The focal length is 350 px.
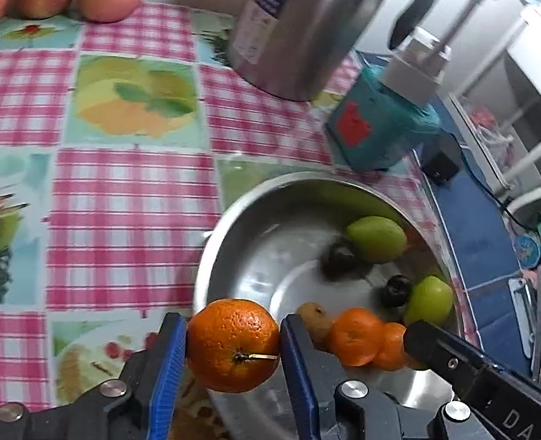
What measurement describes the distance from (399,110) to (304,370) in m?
0.273

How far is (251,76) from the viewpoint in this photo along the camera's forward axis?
356mm

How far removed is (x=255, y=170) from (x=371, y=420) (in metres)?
0.252

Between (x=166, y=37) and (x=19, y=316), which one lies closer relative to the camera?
(x=19, y=316)

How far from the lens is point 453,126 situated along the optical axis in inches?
22.01

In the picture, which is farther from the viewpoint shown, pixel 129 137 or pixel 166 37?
pixel 166 37

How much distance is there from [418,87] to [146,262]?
26.5 centimetres

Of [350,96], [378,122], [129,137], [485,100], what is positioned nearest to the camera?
[129,137]

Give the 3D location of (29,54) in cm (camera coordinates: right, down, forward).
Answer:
(-23.1, -16.8, 25.7)

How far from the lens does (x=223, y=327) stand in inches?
4.63

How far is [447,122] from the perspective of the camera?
55.3 cm

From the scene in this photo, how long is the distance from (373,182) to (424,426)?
0.321 metres

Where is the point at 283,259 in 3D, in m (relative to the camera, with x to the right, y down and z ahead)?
(0.010, 0.031, 0.269)

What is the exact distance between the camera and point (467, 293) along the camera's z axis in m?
0.355

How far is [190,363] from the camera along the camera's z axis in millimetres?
119

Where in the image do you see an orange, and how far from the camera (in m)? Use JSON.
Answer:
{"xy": [233, 345], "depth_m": 0.115}

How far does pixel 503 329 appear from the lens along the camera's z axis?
0.362 metres

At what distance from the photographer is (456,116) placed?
24.27 inches
